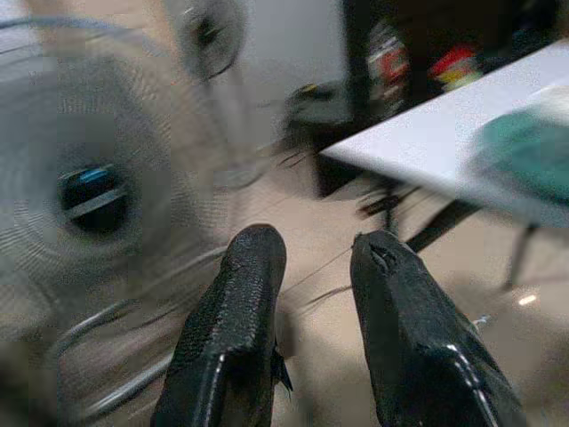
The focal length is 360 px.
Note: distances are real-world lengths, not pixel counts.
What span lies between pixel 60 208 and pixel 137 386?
0.31m

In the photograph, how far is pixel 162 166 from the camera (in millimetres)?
543

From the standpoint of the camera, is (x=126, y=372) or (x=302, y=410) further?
(x=302, y=410)

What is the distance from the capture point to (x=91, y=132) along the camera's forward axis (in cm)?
48.2

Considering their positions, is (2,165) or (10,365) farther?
(10,365)

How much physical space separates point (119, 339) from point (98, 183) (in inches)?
13.27

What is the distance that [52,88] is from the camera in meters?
0.46

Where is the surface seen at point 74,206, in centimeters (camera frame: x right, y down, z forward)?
(-28.5, -0.8, 47.9)

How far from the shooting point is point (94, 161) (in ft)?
1.59

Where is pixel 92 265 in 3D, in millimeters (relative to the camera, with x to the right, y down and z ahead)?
(-284, 77, 524)

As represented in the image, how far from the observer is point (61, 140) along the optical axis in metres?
0.47

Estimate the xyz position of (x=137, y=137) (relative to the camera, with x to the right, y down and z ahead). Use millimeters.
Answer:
(-215, -108, 515)

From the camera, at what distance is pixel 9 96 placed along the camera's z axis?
0.44 meters

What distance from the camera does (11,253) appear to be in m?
0.47

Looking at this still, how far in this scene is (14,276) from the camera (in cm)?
48.5

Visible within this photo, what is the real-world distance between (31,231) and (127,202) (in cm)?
12.3

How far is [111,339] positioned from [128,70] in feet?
1.59

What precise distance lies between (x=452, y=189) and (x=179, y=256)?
0.53 meters

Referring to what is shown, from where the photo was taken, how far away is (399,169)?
0.47 meters

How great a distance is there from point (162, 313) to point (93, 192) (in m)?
0.31

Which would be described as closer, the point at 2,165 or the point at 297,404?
the point at 2,165
